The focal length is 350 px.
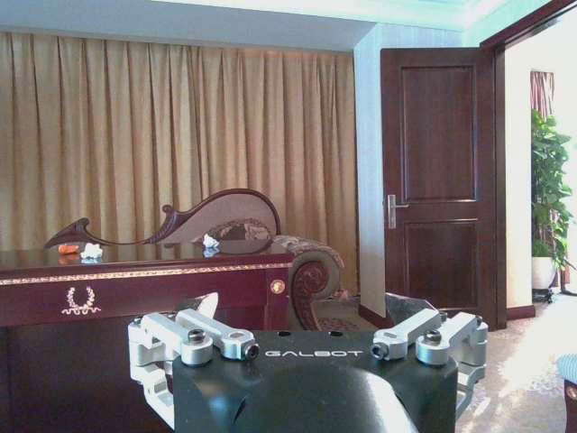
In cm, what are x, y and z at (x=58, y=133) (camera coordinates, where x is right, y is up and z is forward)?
(-181.7, 67.9, 280.7)

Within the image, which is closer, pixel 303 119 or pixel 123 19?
pixel 123 19

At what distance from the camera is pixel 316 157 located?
3273 millimetres

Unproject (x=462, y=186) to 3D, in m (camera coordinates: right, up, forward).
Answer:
(1.247, 0.226, 2.466)

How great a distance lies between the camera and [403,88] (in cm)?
243.4

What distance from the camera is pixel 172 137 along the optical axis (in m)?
3.00

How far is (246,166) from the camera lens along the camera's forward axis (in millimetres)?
3180

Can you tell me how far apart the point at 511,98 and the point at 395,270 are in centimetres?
155.5

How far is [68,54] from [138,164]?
1.01m

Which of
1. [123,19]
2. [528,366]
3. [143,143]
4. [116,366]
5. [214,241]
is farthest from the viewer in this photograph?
[143,143]

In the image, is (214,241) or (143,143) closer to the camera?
(214,241)

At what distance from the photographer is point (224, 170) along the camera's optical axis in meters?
3.15

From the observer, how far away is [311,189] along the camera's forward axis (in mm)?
3323

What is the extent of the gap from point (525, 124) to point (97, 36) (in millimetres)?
3419

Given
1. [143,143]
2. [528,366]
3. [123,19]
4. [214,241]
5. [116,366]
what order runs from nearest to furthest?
1. [116,366]
2. [214,241]
3. [528,366]
4. [123,19]
5. [143,143]

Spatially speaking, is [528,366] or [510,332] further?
[510,332]

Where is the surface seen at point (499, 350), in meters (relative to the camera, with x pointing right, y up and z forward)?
(1.342, -0.827, 2.188)

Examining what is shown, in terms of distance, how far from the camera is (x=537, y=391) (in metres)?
1.72

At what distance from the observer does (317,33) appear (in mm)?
2699

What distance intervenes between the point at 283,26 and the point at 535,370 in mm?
2732

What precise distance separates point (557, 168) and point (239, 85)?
9.363 ft

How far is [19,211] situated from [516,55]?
13.061 ft

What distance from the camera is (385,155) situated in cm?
245.2
